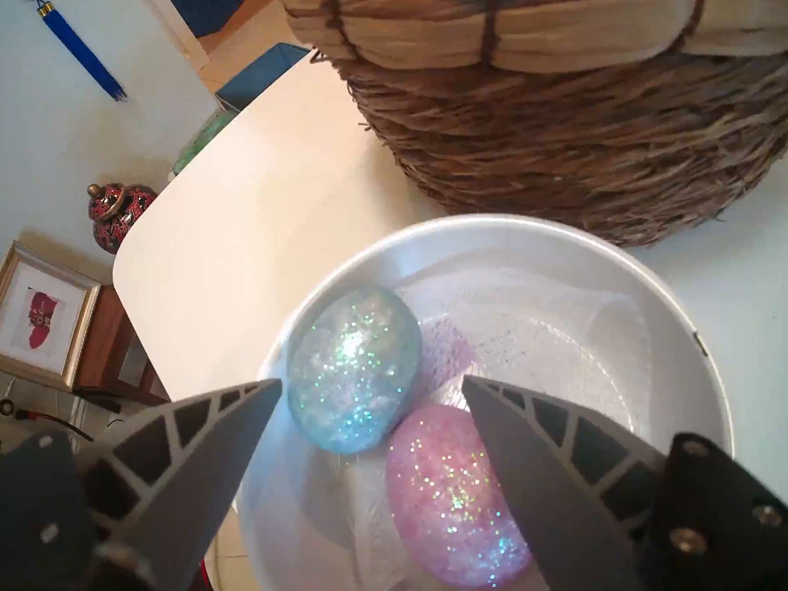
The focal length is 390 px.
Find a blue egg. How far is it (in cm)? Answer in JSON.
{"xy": [352, 366], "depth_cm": 11.2}
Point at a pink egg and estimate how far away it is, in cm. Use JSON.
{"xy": [446, 497], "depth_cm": 9.2}
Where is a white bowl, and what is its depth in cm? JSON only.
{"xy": [681, 377], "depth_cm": 9.7}
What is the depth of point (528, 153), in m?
0.12
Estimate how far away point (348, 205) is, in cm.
22.7
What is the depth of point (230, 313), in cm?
21.6
